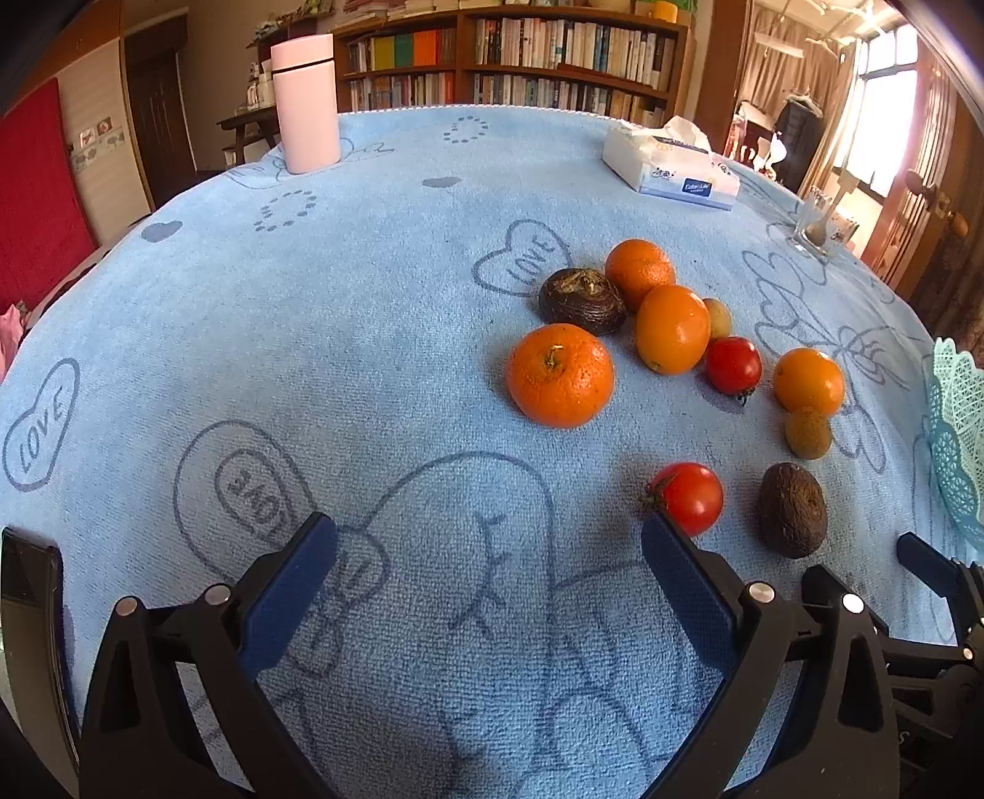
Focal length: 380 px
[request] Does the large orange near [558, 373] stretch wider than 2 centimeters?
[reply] Yes.
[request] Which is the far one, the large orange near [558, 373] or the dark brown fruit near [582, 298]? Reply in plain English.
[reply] That would be the dark brown fruit.
